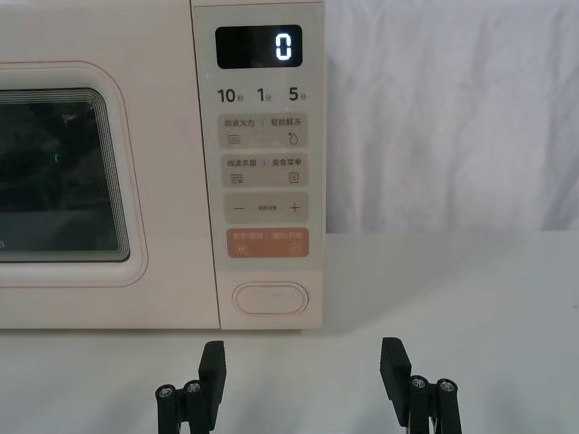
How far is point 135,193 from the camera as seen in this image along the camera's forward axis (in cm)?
27.2

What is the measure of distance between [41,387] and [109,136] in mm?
181

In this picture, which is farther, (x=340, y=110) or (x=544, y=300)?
(x=340, y=110)

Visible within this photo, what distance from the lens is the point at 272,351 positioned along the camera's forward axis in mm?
305

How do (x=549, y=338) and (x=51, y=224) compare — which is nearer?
(x=51, y=224)

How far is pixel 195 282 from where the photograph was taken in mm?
293

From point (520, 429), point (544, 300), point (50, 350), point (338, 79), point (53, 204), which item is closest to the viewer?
point (520, 429)

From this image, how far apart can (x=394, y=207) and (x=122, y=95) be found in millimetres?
442

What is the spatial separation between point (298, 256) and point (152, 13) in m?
0.18

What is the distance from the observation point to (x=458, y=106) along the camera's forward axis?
547 millimetres

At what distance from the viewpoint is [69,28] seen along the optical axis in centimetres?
23.5

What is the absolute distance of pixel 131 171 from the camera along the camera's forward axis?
10.51 inches

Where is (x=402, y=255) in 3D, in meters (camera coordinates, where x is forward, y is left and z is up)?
(0.462, -0.132, -0.045)

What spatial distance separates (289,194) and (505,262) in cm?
30.7

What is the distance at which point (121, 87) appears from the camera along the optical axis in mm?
247

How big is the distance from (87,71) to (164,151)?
6.7 centimetres

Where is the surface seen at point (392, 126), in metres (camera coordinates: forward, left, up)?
(0.560, -0.146, 0.128)

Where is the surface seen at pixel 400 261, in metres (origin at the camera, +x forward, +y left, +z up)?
(0.448, -0.126, -0.051)

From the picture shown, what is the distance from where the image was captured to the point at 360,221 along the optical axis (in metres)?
0.61

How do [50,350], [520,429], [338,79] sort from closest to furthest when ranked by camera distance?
1. [520,429]
2. [50,350]
3. [338,79]

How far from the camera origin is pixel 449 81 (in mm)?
538

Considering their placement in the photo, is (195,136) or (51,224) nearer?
(195,136)

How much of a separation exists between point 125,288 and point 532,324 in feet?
1.10
